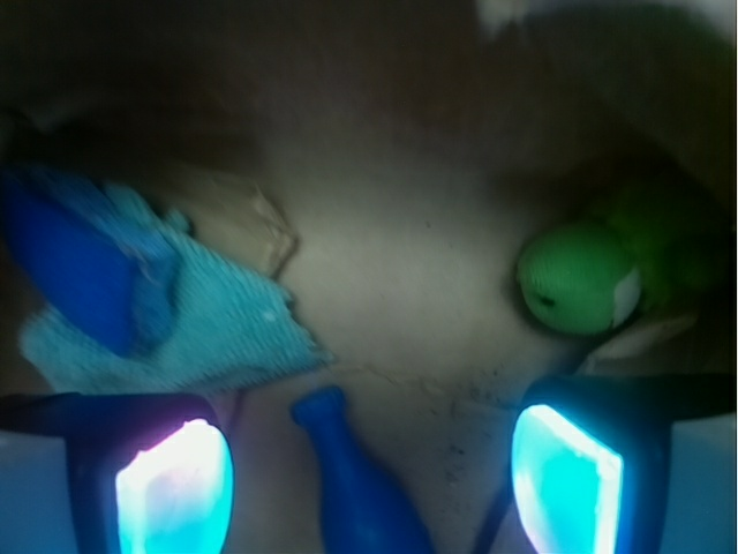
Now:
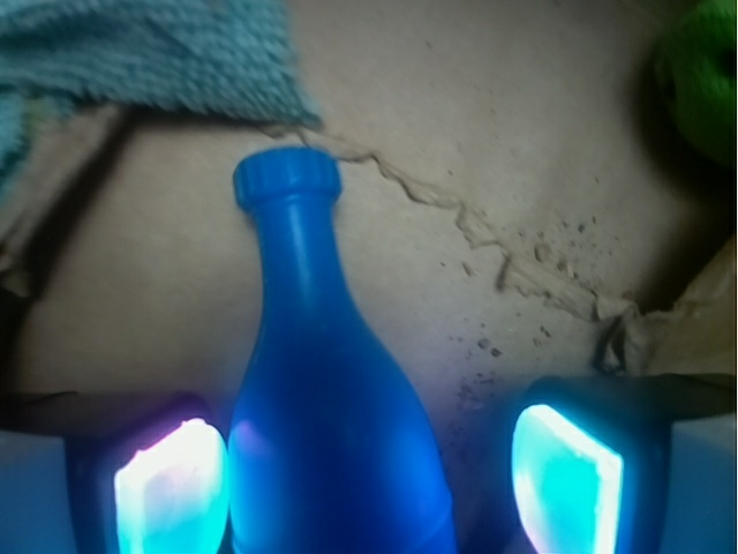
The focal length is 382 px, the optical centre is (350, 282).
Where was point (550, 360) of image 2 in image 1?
[496, 449]
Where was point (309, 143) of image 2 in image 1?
[331, 371]
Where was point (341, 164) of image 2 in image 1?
[350, 374]
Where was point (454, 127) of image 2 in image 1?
[407, 340]
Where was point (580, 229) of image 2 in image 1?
[494, 373]
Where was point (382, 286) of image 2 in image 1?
[387, 431]
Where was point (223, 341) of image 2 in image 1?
[308, 479]
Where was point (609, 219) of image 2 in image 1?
[511, 364]
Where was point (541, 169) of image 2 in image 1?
[462, 348]
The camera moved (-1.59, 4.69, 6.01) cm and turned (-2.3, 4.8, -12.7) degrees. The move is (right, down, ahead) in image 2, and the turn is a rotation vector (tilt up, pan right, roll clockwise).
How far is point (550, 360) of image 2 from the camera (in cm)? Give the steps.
Match in image 1: (496, 449)
Lens distortion: small
Corrected for the turn = (496, 449) rotated by (2.3, -4.8, 12.7) degrees = (422, 451)
Shift in x = 422 - 550 = -128 px
Pixels from centre = 422 - 350 = 72 px
Depth = (focal length * move right - pixels from centre * move ahead) / shift = (382 * (-1.59) - 72 * 6.01) / (-128) = (-607.38 - 432.72) / (-128) = -1040.1 / (-128) = 8.1 cm
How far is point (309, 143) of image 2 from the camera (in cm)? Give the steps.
Match in image 1: (331, 371)
Lens distortion: small
Corrected for the turn = (331, 371) rotated by (2.3, -4.8, 12.7) degrees = (282, 346)
Shift in y = 346 - 143 = 203 px
Pixels from centre = 346 - 282 = 64 px
Depth = (focal length * move down - pixels from centre * move ahead) / shift = (382 * 4.69 - 64 * 6.01) / 203 = (1791.58 - 384.64) / 203 = 1406.94 / 203 = 6.9 cm
